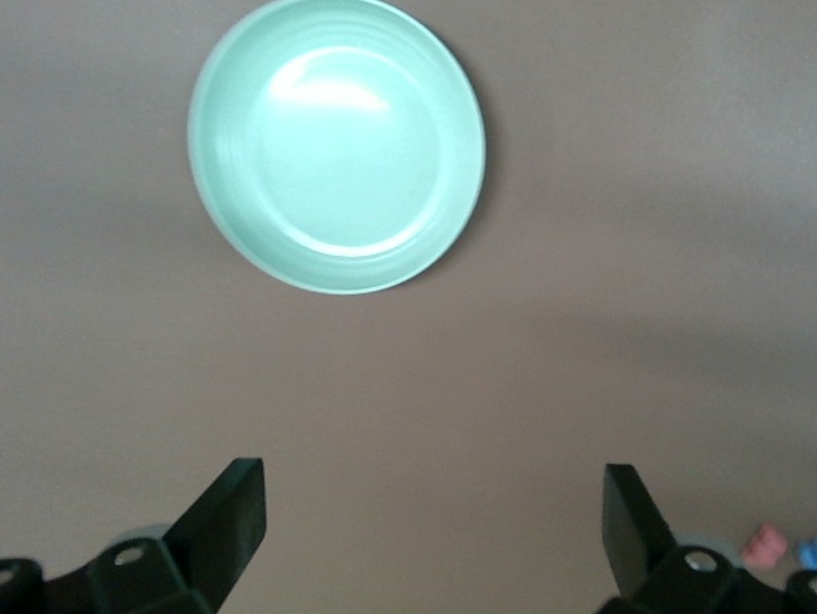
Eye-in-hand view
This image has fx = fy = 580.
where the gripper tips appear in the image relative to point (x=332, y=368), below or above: Below.
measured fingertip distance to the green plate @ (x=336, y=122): 30.4 cm.
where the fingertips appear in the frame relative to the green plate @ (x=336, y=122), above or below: Below.
